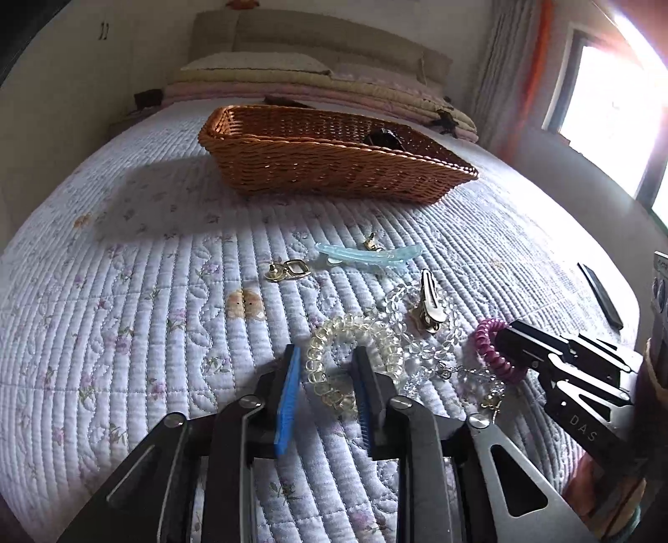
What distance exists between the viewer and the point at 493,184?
49.2 centimetres

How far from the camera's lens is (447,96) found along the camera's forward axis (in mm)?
1627

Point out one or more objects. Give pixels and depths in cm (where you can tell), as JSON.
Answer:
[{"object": "quilted bed", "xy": [146, 334], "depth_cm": 11.0}, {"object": "wicker basket", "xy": [334, 166], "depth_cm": 20.2}, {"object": "clear spiral hair tie", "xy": [355, 355]}]

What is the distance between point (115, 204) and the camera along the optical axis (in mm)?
181

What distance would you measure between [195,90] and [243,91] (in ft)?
0.72

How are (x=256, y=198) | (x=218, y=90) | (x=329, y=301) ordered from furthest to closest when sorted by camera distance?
(x=218, y=90) → (x=256, y=198) → (x=329, y=301)

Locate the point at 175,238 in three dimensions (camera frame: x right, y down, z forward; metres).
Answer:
(-0.112, -0.035, 0.163)

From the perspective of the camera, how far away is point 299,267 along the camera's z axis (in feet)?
0.54

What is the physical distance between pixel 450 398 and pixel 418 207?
215 mm

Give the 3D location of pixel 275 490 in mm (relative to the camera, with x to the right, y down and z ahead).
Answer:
(-21, 82, 78)

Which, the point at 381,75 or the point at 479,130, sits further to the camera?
the point at 479,130

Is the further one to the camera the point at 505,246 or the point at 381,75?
the point at 381,75

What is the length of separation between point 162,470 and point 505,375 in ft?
0.58

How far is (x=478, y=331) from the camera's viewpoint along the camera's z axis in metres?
0.15

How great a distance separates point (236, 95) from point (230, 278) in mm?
1108

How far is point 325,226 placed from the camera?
205 millimetres

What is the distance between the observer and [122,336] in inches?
4.12

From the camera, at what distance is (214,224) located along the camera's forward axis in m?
0.18
